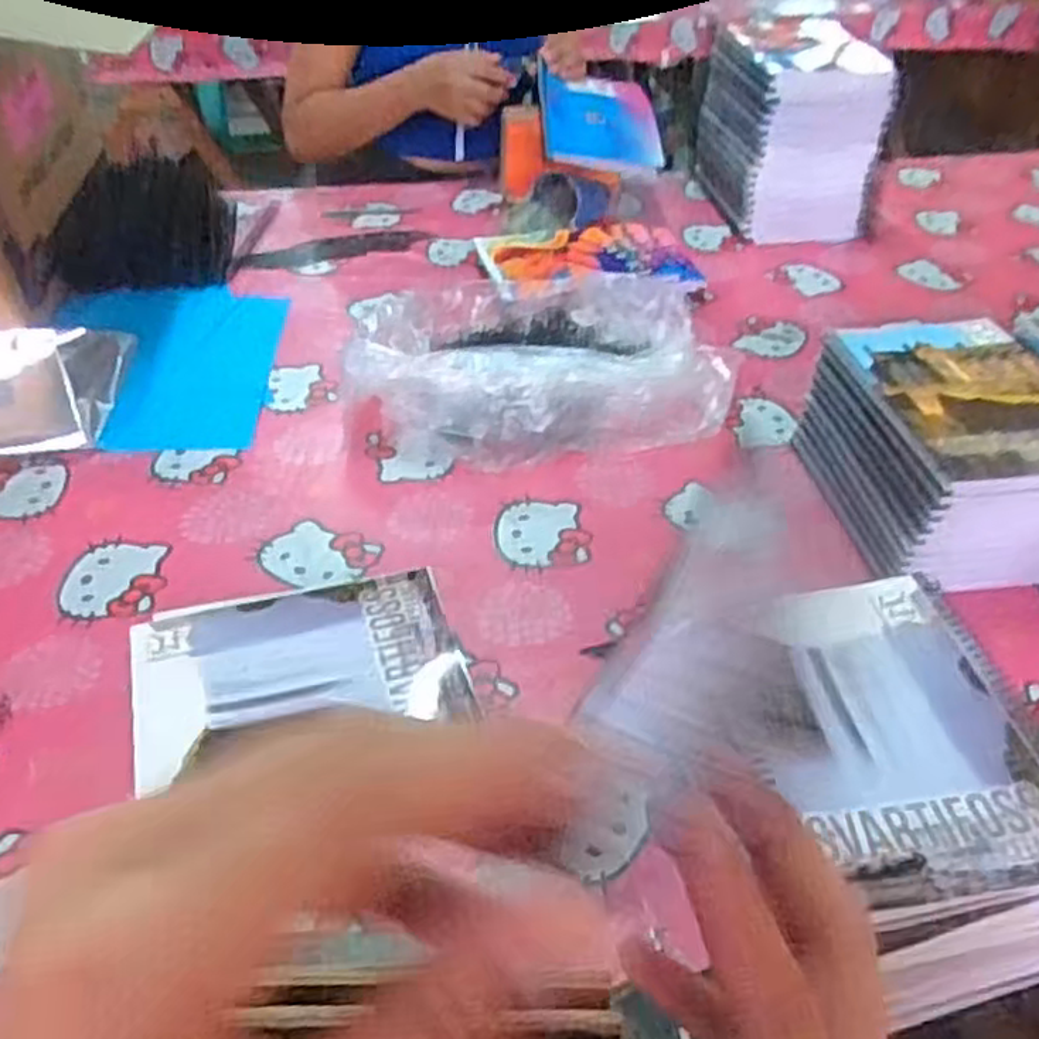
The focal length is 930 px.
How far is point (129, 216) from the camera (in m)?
1.03
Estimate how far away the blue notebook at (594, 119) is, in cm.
115.1
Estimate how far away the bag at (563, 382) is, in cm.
85.3
